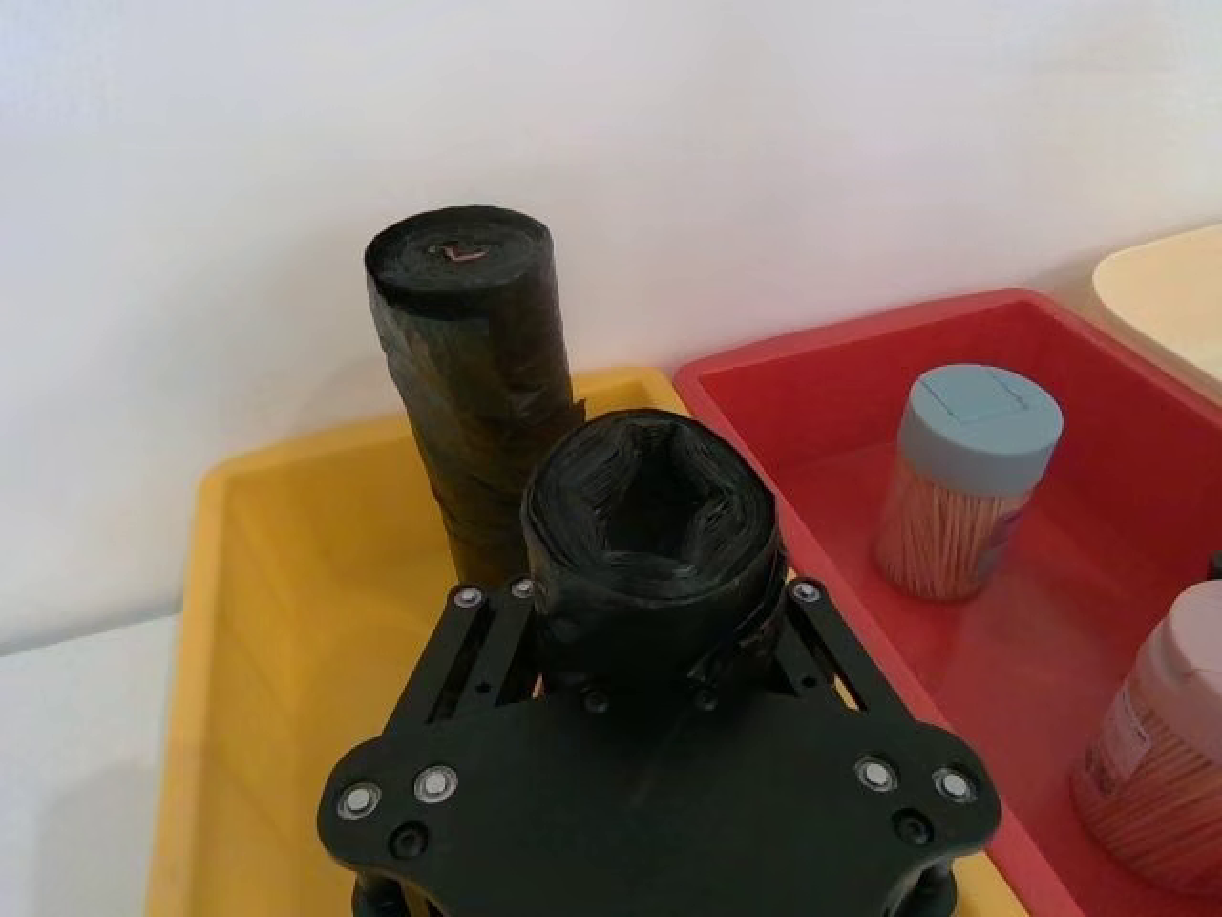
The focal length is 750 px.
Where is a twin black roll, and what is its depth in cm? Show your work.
Pixel: (468, 365)
Edge pixels: (405, 409), (570, 377)
Size in the image = sqrt((570 - 405)^2 + (409 - 377)^2) = 168 px
Real size: about 4.4 cm
Depth = focal length * real size / size in the image = 750 * 4.4 / 168 = 19.6 cm
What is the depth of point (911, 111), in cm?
28.9
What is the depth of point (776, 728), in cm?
11.1
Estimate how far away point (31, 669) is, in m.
0.285
